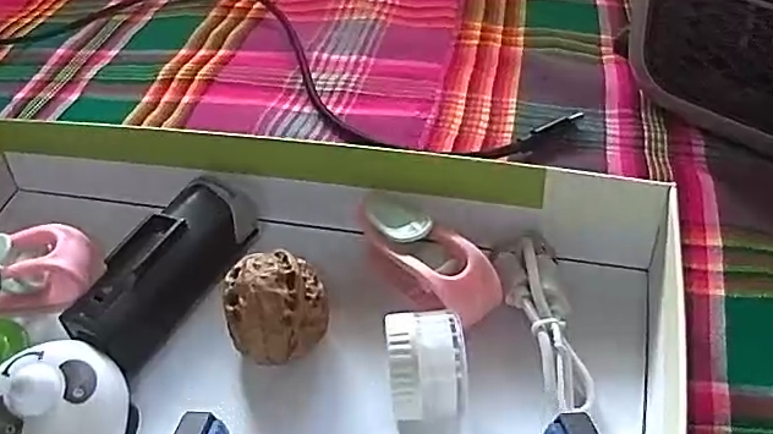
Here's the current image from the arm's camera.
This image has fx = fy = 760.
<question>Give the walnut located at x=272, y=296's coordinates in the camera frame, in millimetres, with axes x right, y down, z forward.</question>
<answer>(-28, 14, 193)</answer>
